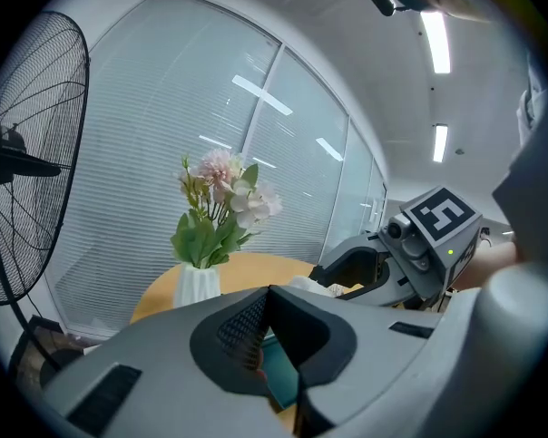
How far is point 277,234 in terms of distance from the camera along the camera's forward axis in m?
0.994

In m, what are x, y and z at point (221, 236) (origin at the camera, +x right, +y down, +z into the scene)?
(-0.061, 0.020, 0.152)

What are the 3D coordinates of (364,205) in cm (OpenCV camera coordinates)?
(153.8, -22.9, 209.2)

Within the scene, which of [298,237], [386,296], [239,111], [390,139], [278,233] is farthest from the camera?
[390,139]

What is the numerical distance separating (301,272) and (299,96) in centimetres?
128.1

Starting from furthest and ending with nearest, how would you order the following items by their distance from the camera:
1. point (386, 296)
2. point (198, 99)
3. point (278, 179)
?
point (278, 179), point (198, 99), point (386, 296)

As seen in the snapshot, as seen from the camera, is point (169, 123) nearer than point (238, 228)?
No

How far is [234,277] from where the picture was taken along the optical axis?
1.721 feet

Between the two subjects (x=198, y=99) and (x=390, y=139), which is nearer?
(x=198, y=99)

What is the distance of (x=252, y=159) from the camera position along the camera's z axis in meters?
0.755

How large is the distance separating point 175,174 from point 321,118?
4.140 ft

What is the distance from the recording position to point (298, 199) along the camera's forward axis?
1058 millimetres

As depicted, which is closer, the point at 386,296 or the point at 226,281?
the point at 386,296

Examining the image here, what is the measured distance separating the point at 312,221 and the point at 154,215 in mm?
1160

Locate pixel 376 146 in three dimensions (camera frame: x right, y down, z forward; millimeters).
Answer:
(2006, -1417, 2140)

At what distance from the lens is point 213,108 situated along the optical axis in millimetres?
560

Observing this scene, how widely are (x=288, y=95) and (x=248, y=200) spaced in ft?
3.638

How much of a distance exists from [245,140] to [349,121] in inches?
59.33

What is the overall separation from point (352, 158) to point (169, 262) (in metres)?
2.076

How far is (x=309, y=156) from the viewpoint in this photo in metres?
1.044

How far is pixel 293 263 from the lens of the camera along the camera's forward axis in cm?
85.2

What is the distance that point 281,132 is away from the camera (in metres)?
0.836

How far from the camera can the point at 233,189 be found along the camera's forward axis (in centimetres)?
14.8
